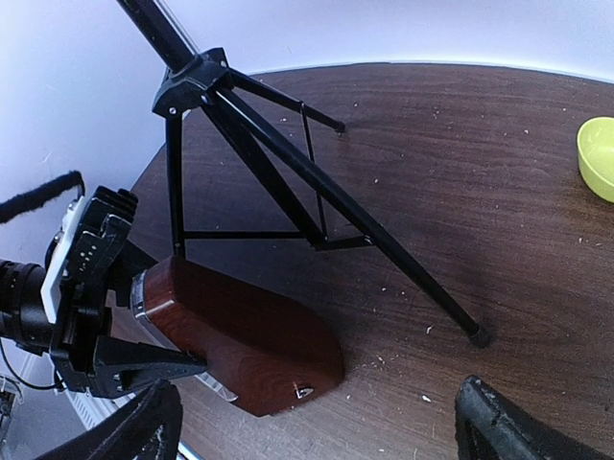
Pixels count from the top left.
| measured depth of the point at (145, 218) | 23.7 inches. |
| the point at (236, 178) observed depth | 21.4 inches. |
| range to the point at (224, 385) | 8.8 inches. |
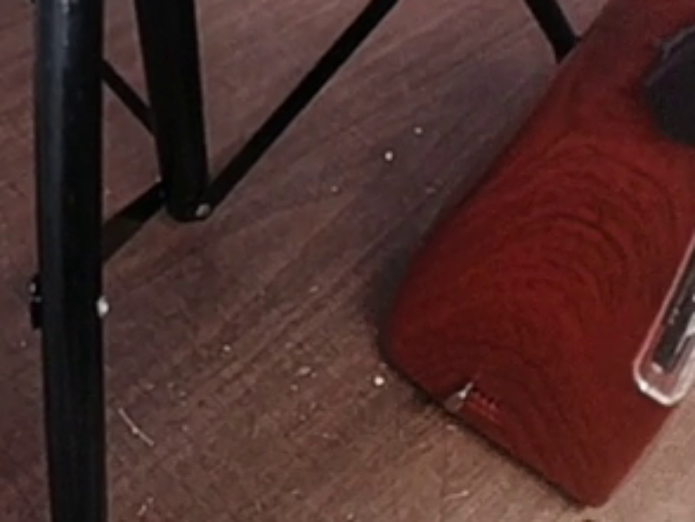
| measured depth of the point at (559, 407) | 9.9 inches. |
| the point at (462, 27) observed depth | 16.1 inches. |
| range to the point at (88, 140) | 5.5 inches. |
